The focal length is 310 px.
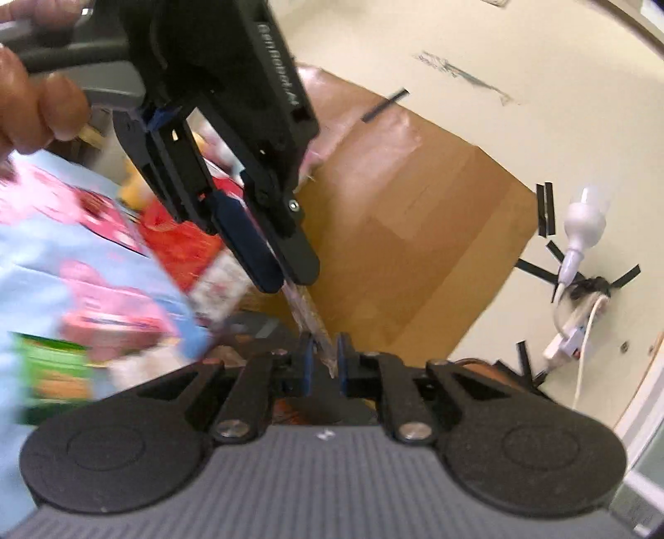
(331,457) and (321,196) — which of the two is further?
(321,196)

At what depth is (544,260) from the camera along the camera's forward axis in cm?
42.4

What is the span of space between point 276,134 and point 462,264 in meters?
0.438

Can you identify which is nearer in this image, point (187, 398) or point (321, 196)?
point (187, 398)

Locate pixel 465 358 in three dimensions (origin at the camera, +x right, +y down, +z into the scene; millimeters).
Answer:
(218, 141, 430)

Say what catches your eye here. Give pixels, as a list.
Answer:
- green packet (50, 365)

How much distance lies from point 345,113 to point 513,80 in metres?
0.394

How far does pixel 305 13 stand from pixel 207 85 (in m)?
0.910

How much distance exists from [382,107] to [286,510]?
63.9 cm

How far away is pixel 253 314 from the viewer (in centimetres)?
42.9

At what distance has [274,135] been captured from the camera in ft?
0.317

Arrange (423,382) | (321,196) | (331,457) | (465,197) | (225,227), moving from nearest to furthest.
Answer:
(331,457), (423,382), (225,227), (465,197), (321,196)

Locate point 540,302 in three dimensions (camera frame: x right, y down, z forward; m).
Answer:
(0.354, 0.058, 0.416)

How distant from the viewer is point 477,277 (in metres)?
0.452

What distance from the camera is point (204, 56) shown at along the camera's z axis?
0.260 ft

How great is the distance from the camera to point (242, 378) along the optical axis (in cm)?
7.8

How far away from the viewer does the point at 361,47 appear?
0.603m

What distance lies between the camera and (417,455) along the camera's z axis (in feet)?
0.159
